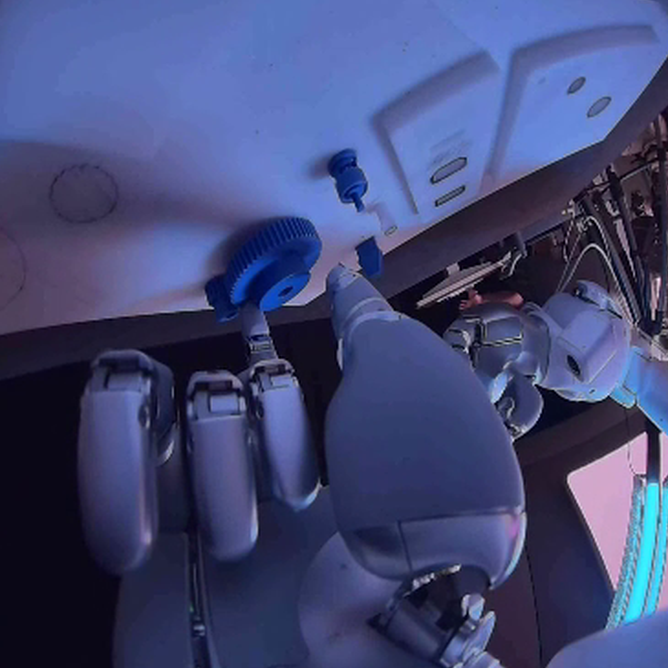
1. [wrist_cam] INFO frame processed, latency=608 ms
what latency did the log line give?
the log gives a latency of 608 ms.
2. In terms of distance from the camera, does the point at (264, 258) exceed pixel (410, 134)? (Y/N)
Y
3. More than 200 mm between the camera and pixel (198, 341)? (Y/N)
Y
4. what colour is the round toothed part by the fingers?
it's blue.
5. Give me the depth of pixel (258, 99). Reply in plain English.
The depth at pixel (258, 99) is 59 mm.
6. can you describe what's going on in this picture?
a robotic hand with pale, segmented fingers is reaching toward some plastic parts on a light-coloured surface. another robotic hand is visible off to the right, with cables and other equipment in the background. there's also a bright glowing strip near the lower right.
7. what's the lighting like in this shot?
dim with a blue-purple tint
